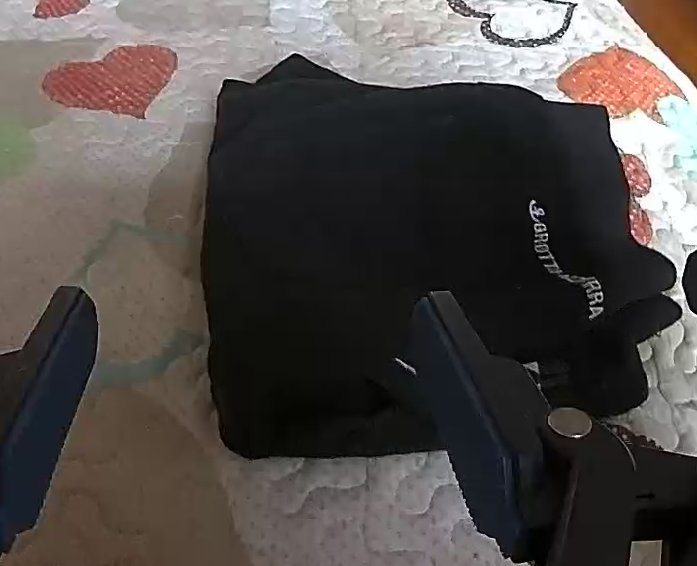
Is the spot at pixel (182, 394) at a shallower depth than the spot at pixel (484, 116)? Answer yes or no.
Answer:
yes
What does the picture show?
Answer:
A folded black garment with light lettering lies on a quilted, patterned bedspread, with gripper jaws in front of it.
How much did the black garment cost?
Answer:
Can't tell from the photo.
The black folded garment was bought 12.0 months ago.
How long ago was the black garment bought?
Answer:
12.0 months ago
What is the distance between the camera and the point at (409, 242)? Round it.
Answer:
approx. 25 centimeters
Which is nearest the camera out of the spot at pixel (402, 549) and the spot at pixel (244, 125)?
Answer:
the spot at pixel (402, 549)
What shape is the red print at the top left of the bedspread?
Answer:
Heart
How far apart, point to point, are the spot at pixel (402, 549) and the point at (409, 242)? Round it.
Answer:
approx. 12 centimeters
